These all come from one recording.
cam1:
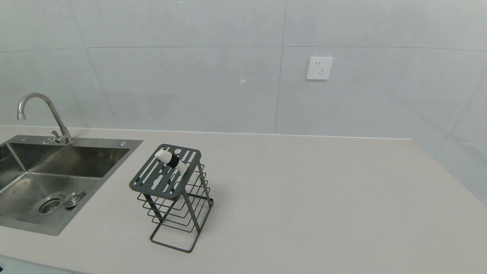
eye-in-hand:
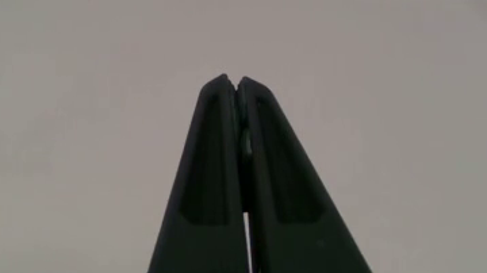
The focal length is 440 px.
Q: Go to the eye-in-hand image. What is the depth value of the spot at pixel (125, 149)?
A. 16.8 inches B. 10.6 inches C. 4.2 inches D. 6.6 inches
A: A
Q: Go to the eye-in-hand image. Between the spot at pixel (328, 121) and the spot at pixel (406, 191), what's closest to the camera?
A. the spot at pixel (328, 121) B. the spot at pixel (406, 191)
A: B
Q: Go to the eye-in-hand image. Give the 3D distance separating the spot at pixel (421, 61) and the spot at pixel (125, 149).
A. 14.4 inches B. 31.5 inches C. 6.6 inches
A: A
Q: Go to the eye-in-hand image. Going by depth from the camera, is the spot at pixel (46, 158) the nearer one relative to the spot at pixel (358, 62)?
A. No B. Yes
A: B
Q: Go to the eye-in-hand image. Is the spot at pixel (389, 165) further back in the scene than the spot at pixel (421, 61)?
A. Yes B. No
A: B
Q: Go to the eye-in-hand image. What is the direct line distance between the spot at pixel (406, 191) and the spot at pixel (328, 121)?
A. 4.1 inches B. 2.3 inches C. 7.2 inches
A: A
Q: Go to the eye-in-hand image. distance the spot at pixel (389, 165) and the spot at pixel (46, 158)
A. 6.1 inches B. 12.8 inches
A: B
